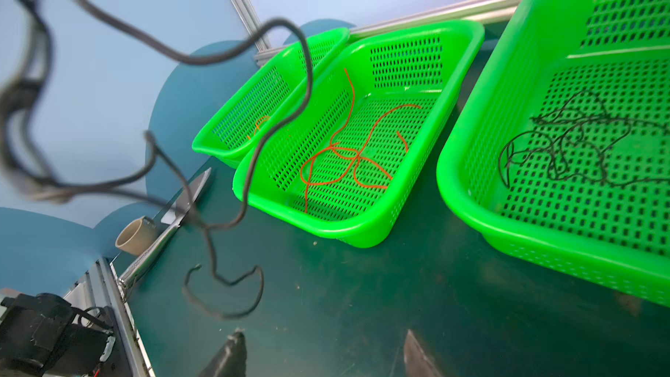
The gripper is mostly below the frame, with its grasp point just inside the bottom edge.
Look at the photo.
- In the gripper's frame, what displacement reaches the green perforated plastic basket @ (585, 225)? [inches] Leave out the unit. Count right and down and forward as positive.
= [+9.9, +1.2, +5.5]
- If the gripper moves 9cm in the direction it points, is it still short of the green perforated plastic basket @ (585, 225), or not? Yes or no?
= Yes
